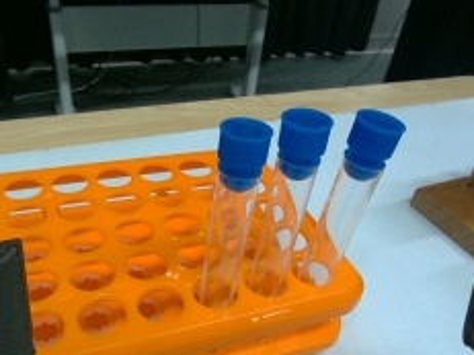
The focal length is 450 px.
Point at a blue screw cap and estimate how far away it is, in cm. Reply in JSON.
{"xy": [245, 132], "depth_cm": 13.5}
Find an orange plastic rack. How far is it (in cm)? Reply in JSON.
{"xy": [107, 220], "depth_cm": 20.7}
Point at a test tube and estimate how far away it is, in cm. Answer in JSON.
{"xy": [378, 130], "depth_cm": 14.0}
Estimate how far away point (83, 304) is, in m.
0.169
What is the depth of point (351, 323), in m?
0.236
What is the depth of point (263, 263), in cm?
17.9
